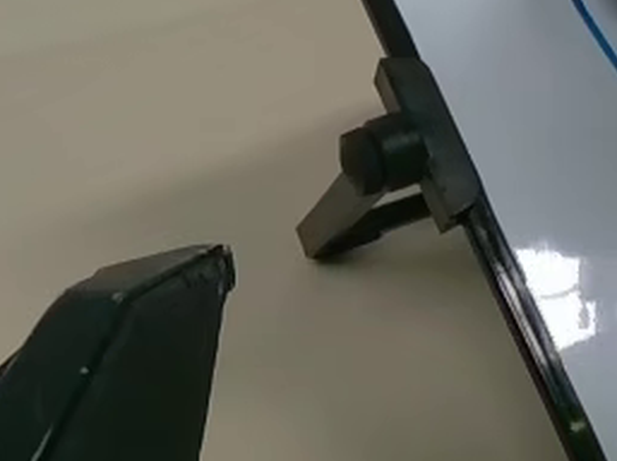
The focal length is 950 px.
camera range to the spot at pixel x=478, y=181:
7.0 in
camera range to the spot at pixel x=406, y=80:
7.3 in
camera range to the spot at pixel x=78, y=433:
2.8 in
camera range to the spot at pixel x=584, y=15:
7.5 in
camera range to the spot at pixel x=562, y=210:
7.0 in
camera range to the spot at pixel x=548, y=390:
6.5 in
